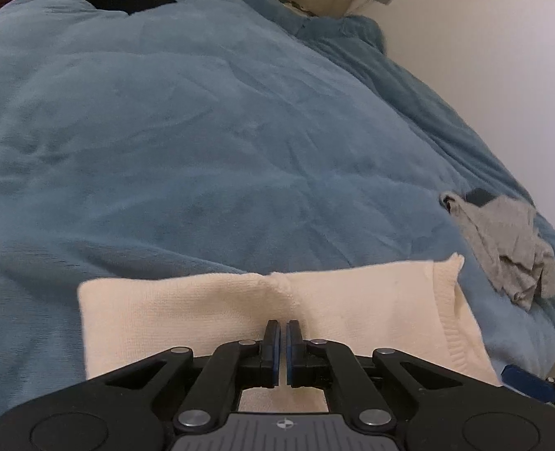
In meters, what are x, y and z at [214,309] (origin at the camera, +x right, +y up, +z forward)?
(-0.033, -0.043, 0.152)

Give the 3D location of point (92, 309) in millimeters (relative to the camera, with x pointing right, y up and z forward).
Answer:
(-97, -41, 135)

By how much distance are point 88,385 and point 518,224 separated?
517 millimetres

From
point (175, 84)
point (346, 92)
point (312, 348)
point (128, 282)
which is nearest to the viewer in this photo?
point (312, 348)

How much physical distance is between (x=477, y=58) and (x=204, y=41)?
3.427 feet

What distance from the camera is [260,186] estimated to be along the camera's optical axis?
0.257 m

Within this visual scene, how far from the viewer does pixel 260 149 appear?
296 millimetres

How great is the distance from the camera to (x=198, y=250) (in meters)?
0.196

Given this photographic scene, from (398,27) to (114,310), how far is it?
63.33 inches

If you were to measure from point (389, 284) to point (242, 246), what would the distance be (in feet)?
0.365

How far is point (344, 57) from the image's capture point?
1075 millimetres

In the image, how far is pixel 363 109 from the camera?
423mm

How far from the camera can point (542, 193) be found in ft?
2.300

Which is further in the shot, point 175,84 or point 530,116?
point 530,116

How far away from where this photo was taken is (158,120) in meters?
0.273

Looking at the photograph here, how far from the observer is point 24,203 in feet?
0.558

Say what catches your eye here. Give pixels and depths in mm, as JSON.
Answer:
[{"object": "white wall", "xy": [513, 72], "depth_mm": 756}, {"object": "blue fleece blanket", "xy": [204, 134], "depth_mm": 281}, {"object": "cream knitted sweater", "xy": [369, 303], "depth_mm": 195}]

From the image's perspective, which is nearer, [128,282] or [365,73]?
[128,282]
